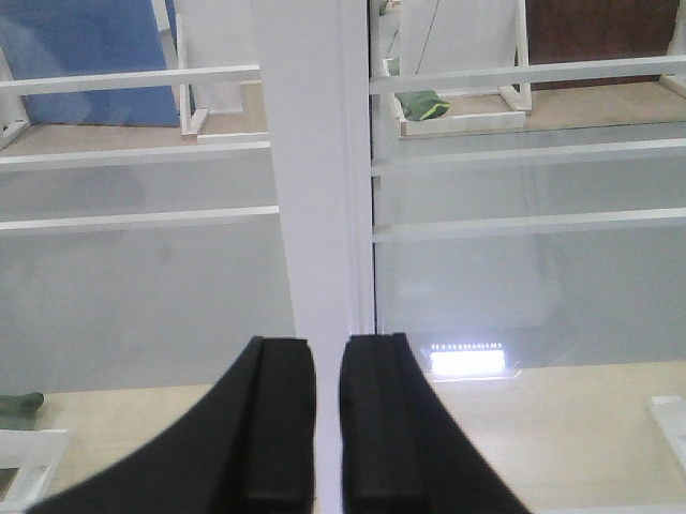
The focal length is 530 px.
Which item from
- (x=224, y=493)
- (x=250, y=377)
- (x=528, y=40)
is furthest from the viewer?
(x=528, y=40)

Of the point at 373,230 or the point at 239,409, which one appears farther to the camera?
the point at 373,230

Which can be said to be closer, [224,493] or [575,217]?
[224,493]

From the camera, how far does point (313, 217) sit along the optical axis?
0.445m

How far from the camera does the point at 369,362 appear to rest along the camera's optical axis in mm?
96

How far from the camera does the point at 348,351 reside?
0.328 feet

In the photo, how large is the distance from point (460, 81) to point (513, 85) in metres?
0.041

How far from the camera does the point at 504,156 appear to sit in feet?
1.442

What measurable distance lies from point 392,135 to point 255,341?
337mm

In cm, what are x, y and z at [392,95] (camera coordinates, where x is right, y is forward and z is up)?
(4.4, 40.2, 10.6)

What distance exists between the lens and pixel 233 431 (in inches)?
3.06

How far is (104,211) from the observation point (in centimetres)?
49.8

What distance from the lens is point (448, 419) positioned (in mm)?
85

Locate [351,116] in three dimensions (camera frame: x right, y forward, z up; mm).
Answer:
(12, 399, 90)

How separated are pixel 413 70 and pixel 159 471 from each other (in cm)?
36.9

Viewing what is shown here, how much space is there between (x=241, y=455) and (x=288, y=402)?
1.5 cm

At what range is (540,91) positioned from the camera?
0.408 m

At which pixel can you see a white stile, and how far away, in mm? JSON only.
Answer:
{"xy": [311, 182], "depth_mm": 427}
